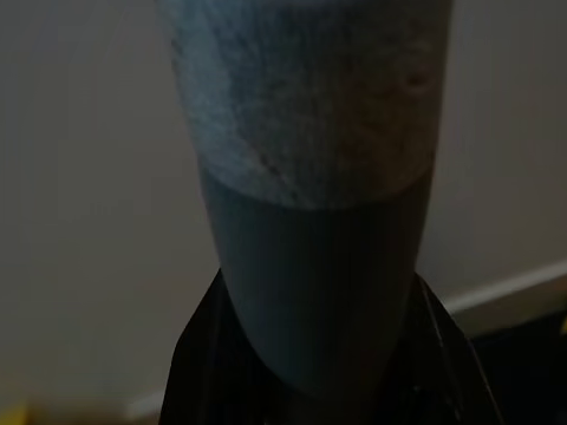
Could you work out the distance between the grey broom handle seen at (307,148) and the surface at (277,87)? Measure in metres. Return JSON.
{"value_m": 0.008}
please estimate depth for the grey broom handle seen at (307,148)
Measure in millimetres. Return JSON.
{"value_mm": 54}
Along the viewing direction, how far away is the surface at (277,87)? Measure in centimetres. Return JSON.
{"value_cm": 5.1}
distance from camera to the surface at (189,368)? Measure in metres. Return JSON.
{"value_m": 0.065}
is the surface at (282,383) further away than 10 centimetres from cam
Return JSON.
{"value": false}
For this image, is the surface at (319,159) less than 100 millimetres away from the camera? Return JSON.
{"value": true}
